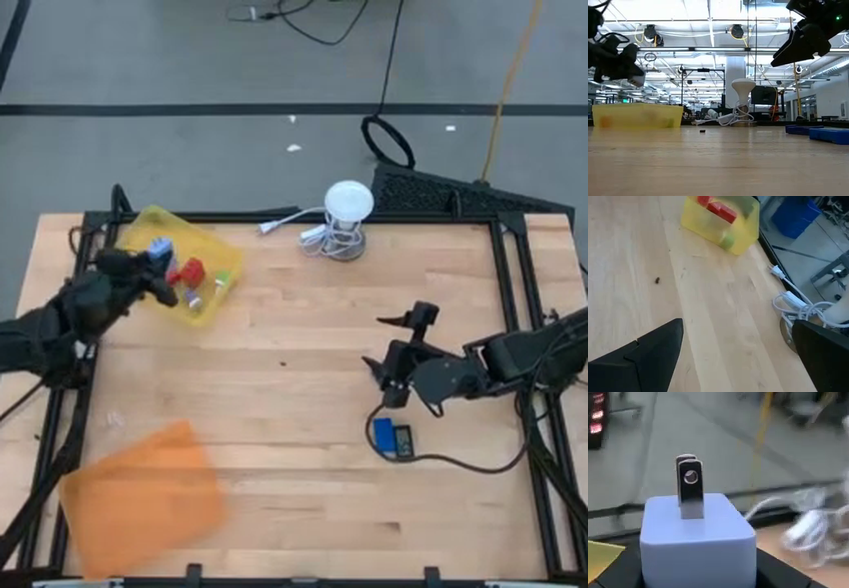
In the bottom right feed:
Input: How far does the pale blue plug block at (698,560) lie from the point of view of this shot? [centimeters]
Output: 7.5 cm.
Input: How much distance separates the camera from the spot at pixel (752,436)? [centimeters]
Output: 346.3 cm.
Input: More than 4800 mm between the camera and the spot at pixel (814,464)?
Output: No.
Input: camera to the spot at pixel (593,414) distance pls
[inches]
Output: 86.6 in.
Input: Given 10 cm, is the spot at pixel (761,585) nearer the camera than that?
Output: Yes.
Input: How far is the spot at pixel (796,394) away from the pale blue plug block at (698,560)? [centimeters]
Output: 483.6 cm.
